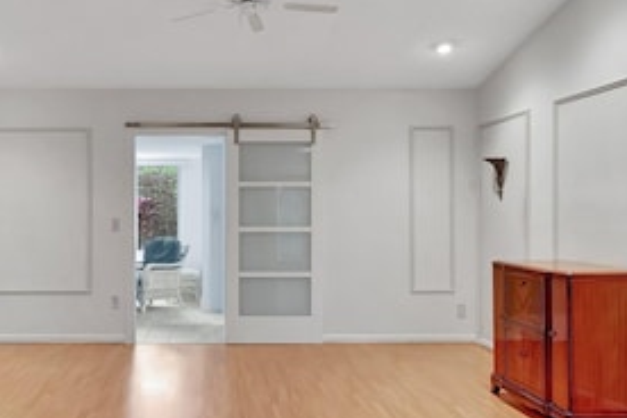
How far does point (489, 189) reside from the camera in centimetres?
618

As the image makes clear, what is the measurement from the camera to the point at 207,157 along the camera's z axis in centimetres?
895

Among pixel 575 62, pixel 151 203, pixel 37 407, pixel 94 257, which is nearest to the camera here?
pixel 37 407

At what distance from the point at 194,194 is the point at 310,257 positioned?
13.7 feet

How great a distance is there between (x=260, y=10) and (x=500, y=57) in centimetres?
227

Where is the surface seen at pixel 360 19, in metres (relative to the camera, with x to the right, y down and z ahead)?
(0.31, -1.43, 5.01)

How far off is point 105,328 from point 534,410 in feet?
12.3

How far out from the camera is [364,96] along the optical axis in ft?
20.9

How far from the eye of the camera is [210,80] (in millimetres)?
5960

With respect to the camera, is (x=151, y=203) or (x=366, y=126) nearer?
(x=366, y=126)

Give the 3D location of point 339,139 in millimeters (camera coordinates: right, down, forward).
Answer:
(206, -663, 6341)

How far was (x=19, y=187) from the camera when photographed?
5.85 metres

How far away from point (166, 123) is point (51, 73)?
45.2 inches

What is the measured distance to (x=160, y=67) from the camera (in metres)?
5.58

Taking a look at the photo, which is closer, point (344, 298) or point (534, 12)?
point (534, 12)

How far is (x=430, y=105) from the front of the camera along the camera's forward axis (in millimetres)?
6480

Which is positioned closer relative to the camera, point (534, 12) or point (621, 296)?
point (621, 296)

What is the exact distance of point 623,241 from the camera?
4.29 metres

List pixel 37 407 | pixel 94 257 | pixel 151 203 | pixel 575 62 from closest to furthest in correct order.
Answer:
1. pixel 37 407
2. pixel 575 62
3. pixel 94 257
4. pixel 151 203

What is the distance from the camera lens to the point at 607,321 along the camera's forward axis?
393 cm

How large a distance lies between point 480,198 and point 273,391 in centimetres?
296

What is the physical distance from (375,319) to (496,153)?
1.88 metres

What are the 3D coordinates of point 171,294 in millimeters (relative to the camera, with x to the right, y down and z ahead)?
(-1884, 1112, 8273)
